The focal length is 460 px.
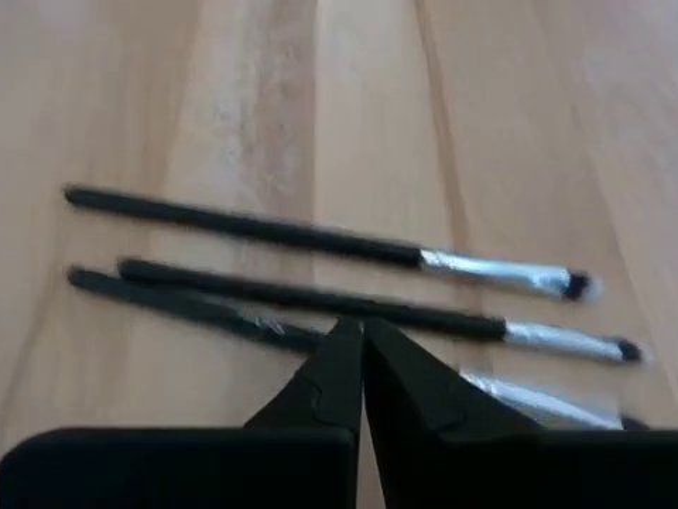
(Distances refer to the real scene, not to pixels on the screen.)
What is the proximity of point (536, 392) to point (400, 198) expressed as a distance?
0.065 m

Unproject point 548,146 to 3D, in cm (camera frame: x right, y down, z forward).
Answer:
(7.1, -3.7, 15.9)

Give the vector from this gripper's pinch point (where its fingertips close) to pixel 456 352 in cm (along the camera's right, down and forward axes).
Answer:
(2.6, 0.6, 0.9)

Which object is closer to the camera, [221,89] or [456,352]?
[456,352]

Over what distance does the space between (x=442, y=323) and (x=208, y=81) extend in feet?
0.371

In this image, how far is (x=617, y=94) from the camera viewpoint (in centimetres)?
17.6

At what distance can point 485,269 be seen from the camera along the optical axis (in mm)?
131

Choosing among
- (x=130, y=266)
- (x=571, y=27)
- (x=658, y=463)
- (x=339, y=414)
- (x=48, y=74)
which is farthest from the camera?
(x=571, y=27)

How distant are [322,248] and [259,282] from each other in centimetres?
2.0

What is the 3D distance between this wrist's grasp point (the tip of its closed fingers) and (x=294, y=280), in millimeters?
25

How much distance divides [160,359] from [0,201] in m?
0.070

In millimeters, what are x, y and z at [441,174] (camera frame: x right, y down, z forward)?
(32, -25, 148)

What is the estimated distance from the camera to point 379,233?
0.134 metres

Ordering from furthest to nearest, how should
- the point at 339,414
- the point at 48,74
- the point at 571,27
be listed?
the point at 571,27 → the point at 48,74 → the point at 339,414

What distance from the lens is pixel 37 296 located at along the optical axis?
11.4cm

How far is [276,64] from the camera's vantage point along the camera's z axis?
166mm

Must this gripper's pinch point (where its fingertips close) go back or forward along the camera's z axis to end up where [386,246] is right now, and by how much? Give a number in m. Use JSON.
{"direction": "forward", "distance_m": 0.020}

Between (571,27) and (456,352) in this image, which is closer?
(456,352)

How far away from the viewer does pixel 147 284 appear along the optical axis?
4.63 inches

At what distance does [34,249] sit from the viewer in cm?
12.0

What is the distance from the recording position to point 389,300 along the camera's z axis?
12.4 centimetres

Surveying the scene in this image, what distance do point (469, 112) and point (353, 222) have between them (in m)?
0.064

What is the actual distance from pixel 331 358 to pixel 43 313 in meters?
0.081

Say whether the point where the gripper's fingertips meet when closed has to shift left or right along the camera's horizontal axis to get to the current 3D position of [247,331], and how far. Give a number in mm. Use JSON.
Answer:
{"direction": "left", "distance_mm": 27}

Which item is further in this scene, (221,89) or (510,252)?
(221,89)

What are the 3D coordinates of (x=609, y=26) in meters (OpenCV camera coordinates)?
(0.113, -0.095, 0.197)

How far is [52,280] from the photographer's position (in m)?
0.116
